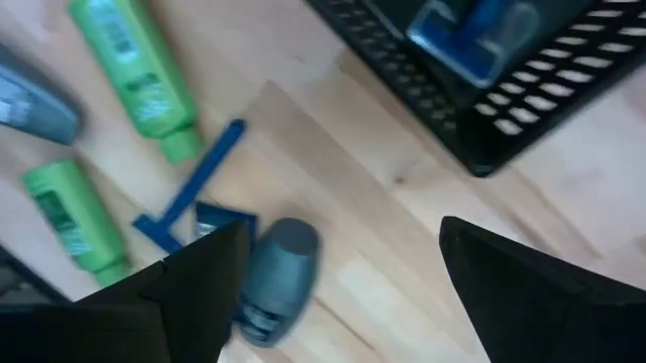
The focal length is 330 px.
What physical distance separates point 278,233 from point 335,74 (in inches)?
3.63

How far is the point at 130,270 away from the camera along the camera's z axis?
0.844 ft

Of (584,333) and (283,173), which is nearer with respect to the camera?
(584,333)

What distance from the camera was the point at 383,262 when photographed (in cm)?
21.3

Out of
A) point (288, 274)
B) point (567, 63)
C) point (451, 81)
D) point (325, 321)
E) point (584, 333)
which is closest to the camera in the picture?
point (584, 333)

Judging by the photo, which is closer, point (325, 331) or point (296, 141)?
point (296, 141)

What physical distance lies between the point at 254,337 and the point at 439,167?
6.30 inches

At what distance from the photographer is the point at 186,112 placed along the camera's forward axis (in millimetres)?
182

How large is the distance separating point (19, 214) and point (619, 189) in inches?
16.21

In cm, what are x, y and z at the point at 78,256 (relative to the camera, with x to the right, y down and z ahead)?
(-17.2, 5.4, 23.0)

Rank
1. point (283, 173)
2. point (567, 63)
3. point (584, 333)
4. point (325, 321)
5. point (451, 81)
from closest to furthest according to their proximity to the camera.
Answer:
1. point (584, 333)
2. point (567, 63)
3. point (451, 81)
4. point (283, 173)
5. point (325, 321)

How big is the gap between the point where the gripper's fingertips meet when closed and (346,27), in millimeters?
74

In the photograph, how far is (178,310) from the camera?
0.065 metres

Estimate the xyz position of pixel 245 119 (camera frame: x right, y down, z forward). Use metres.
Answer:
(-0.045, -0.036, 0.196)

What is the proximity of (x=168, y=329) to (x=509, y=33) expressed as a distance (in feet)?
0.568

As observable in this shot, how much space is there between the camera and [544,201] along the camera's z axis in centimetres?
17.8

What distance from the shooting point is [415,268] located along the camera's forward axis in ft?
0.686

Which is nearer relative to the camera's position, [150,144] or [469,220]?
[469,220]

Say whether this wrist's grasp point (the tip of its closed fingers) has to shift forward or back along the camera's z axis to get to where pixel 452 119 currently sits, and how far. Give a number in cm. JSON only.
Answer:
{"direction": "forward", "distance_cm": 3.4}

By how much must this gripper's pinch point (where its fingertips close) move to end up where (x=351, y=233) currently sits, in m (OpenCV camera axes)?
(0.009, 0.015, 0.100)

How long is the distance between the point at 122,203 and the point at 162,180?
0.042m

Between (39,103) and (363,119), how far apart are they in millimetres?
194

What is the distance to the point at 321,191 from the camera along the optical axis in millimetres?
203

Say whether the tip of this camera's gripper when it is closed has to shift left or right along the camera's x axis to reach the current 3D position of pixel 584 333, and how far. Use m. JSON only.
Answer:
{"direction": "right", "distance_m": 0.039}

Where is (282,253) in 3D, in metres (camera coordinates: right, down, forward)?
(-0.021, 0.040, 0.178)

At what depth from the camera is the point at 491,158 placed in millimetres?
126

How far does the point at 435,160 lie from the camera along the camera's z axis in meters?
0.182
